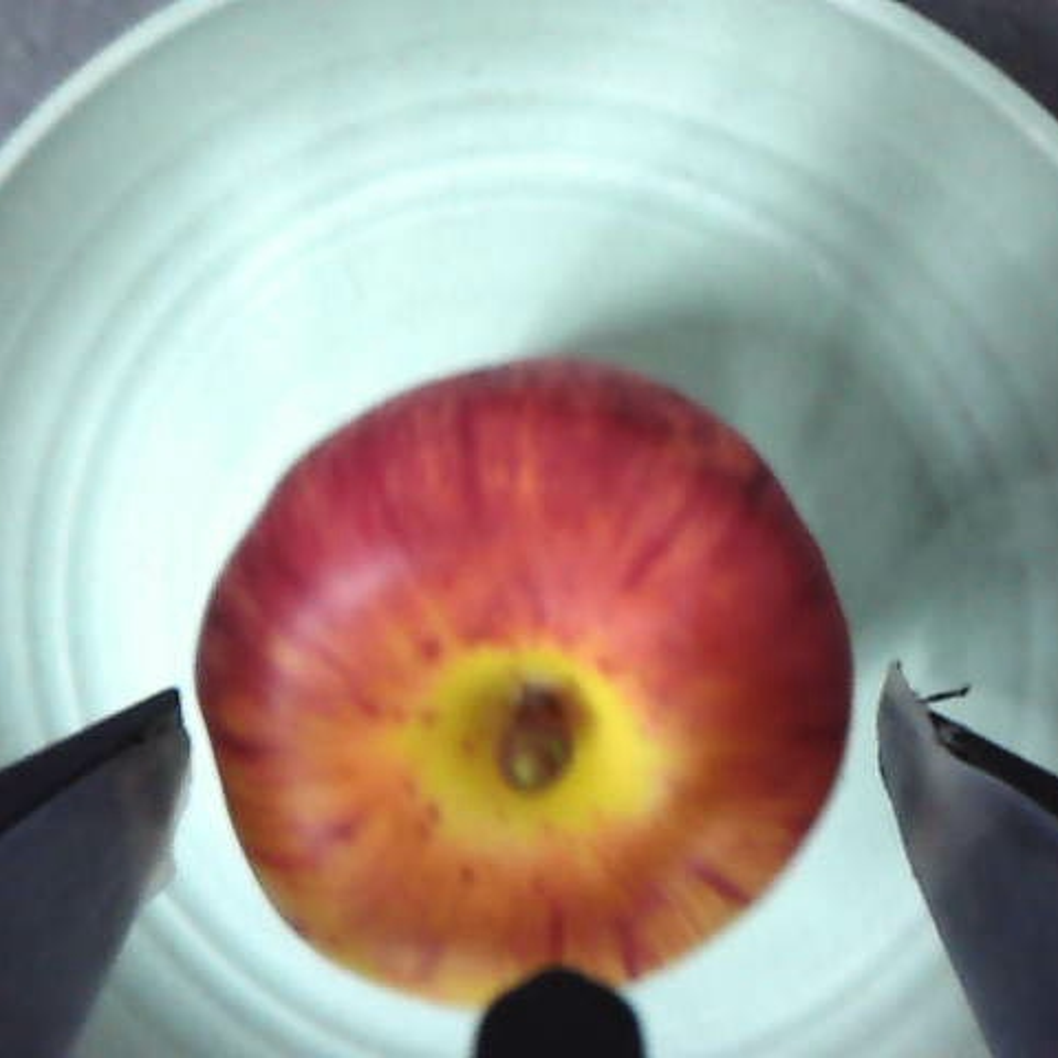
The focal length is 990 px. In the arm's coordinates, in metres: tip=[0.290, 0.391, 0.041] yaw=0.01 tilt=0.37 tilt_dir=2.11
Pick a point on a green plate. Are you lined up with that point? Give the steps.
Green plate: at (89, 329)
Spot straight below the gripper: (543, 717)
Gap right in the image ≈ -0.072 m
Gap up in the image ≈ 0.054 m
Image right, in the arm's axes = (cos(yaw), sin(yaw)) = (cos(0.01), sin(0.01)) = (1.000, 0.010)
Image up, in the arm's axes = (-sin(yaw), cos(yaw)) = (-0.010, 1.000)
Move = gap right · image right + gap up · image up = -0.072 · (1.000, 0.010) + 0.054 · (-0.010, 1.000) = (-0.073, 0.053) m
Target = tip + move = (0.290, 0.391) + (-0.073, 0.053) = (0.217, 0.444) m
Distance to move = √((-0.073)² + 0.053²) = 0.090 m
Lined up (within 0.02 m)? 0.090 ≥ 0.02, so no
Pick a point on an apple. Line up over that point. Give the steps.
Apple: at (521, 728)
Spot straight below the gripper: (543, 717)
Gap right in the image ≈ 0.005 m, after correcting for the viewing angle (in raw pixels, the point is left of the landing spot)
Gap up in the image ≈ 0.009 m
Image right, in the arm's axes = (cos(yaw), sin(yaw)) = (cos(0.01), sin(0.01)) = (1.000, 0.010)
Image up, in the arm's axes = (-sin(yaw), cos(yaw)) = (-0.010, 1.000)
Move = gap right · image right + gap up · image up = 0.005 · (1.000, 0.010) + 0.009 · (-0.010, 1.000) = (0.005, 0.009) m
Target = tip + move = (0.290, 0.391) + (0.005, 0.009) = (0.295, 0.400) m
Distance to move = √(0.005² + 0.009²) = 0.010 m
Lined up to begin with (within 0.02 m)? 0.010 < 0.02, so yes
